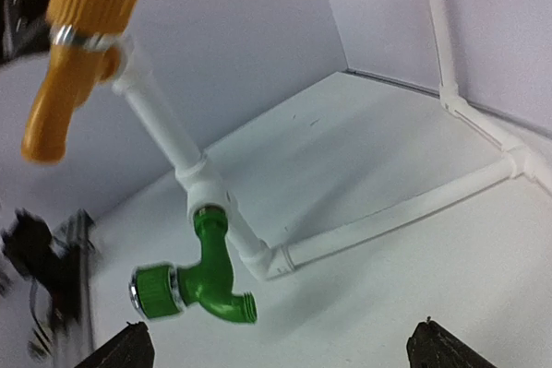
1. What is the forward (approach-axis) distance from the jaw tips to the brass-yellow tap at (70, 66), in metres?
0.055 m
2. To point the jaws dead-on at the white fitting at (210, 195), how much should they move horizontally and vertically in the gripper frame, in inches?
left by 2.4 in, down by 1.5 in
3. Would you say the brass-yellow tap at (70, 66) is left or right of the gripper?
left
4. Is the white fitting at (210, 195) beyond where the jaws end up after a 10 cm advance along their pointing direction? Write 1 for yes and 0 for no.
1
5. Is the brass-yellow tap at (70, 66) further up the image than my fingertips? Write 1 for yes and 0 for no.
1
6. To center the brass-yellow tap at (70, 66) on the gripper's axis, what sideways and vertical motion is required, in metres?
left by 0.088 m, up by 0.085 m
